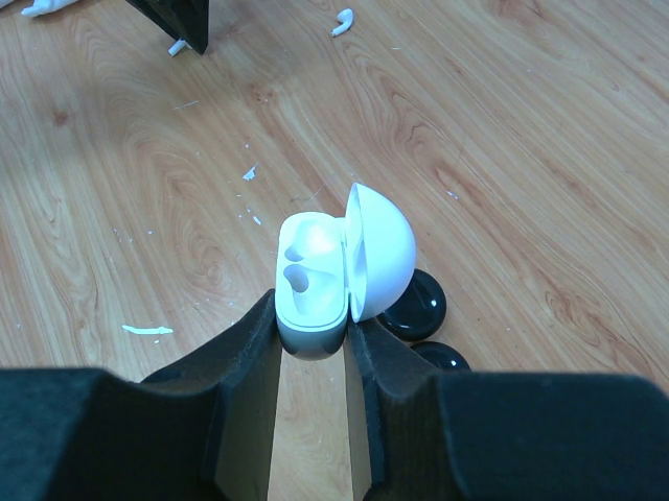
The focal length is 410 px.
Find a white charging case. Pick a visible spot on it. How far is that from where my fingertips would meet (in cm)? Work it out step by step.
Where the fingertips would meet: at (313, 301), depth ≈ 14.9 cm
White charging case: at (340, 265), depth ≈ 12.0 cm
Ahead = object depth - fingertip depth = 12.0 - 14.9 = -2.9 cm
Right of the fingertips ≈ 0.9 cm
Down from the fingertips ≈ -1.4 cm
Total distance = sqrt(ahead^2 + right^2 + down^2) = sqrt((-2.9)^2 + 0.9^2 + (-1.4)^2) = 3.3 cm
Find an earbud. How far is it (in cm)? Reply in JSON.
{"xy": [345, 16], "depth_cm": 39.0}
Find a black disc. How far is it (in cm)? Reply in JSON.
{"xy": [416, 315], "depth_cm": 25.6}
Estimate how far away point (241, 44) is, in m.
0.381
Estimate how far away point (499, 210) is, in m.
0.312
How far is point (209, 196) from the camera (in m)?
0.312
